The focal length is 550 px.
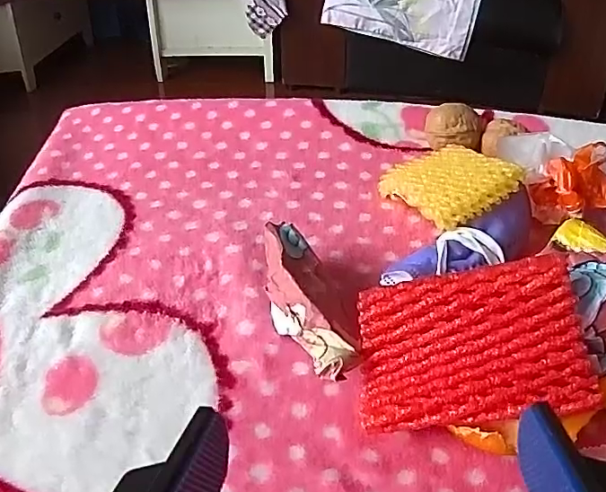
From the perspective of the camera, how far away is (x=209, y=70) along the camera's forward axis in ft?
5.591

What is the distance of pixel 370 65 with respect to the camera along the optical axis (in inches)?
55.76

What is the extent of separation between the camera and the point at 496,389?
193 millimetres

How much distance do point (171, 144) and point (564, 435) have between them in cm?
33.9

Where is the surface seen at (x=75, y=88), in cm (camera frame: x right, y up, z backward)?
(-77.6, 53.0, -170.9)

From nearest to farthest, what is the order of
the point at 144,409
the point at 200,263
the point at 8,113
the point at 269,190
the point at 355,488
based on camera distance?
the point at 355,488 → the point at 144,409 → the point at 200,263 → the point at 269,190 → the point at 8,113

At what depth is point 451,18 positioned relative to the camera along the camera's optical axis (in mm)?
1244

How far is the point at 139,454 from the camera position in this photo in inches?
8.19

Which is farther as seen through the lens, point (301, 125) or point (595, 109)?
point (595, 109)

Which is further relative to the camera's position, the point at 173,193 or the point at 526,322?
the point at 173,193

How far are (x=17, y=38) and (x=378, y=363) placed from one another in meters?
1.880

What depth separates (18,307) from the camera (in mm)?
271

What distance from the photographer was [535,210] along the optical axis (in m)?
0.286

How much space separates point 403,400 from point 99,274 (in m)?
0.180

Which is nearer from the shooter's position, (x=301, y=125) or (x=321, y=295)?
(x=321, y=295)

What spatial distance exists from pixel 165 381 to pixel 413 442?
110 mm

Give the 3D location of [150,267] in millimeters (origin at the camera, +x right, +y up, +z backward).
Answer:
(-83, -11, -292)

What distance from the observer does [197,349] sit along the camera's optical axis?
0.817 ft

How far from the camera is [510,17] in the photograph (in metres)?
1.229

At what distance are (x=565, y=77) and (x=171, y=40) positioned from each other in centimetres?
114.4

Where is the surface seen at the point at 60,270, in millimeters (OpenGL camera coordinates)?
(-137, -12, -292)

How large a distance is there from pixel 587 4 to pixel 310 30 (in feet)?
2.389

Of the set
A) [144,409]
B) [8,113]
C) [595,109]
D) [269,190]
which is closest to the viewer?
[144,409]
